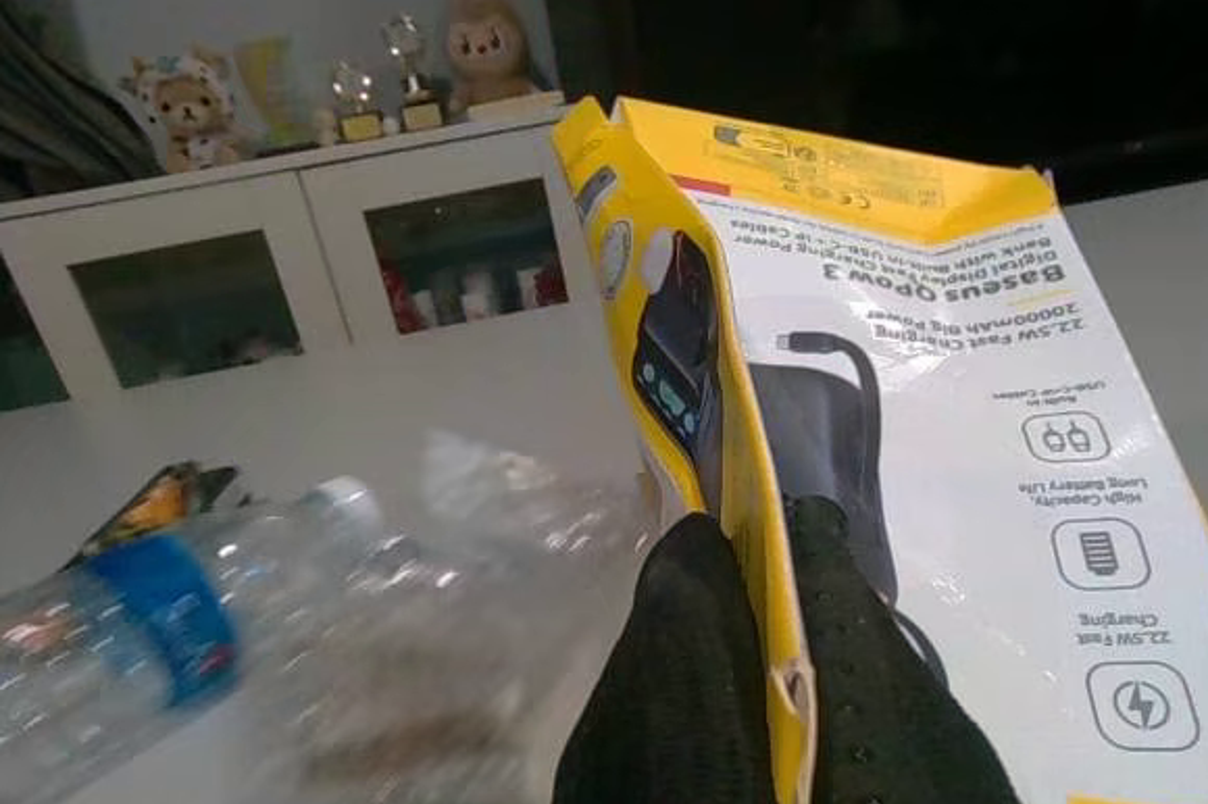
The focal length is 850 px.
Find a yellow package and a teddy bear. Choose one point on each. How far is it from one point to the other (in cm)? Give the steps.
Yellow package: at (871, 328), depth ~ 15.7 cm
Teddy bear: at (182, 92), depth ~ 120.8 cm
Offset in the image plane ~ 91.1 cm
Depth offset = 120.8 - 15.7 = 105.1 cm
Distance = sqrt(offset in the image plane**2 + depth offset**2) = sqrt(91.1**2 + 105.1**2) = 139.1 cm
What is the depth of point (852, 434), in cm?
14.0
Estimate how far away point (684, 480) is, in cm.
12.1
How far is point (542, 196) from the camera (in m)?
1.135
